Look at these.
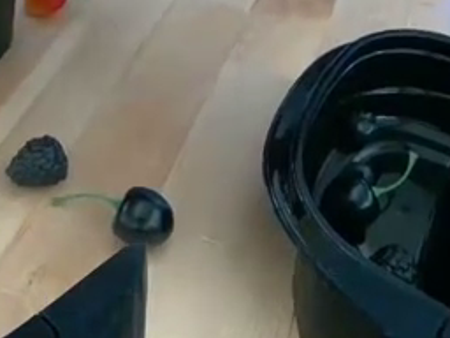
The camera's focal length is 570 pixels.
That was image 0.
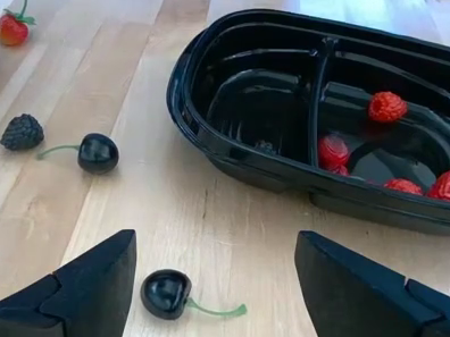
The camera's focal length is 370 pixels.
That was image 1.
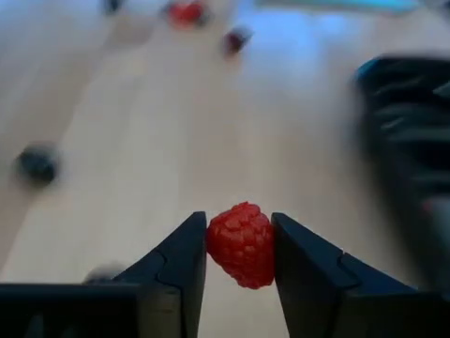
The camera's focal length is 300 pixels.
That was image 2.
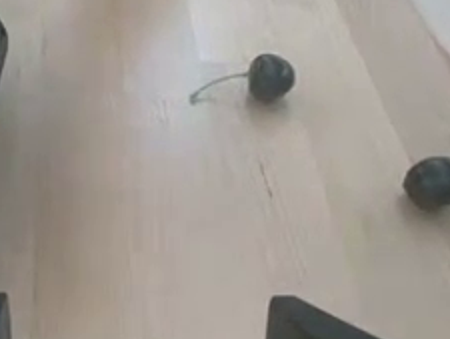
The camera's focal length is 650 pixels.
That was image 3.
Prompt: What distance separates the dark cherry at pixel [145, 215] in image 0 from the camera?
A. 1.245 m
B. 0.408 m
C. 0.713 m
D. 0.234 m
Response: D

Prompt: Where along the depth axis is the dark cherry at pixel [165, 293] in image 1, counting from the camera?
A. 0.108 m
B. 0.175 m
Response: B

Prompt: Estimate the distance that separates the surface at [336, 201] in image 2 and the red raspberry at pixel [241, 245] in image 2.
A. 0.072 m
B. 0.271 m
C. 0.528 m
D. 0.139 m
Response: D

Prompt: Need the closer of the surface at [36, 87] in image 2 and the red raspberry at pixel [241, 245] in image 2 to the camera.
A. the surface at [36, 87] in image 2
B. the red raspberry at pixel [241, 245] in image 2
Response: B

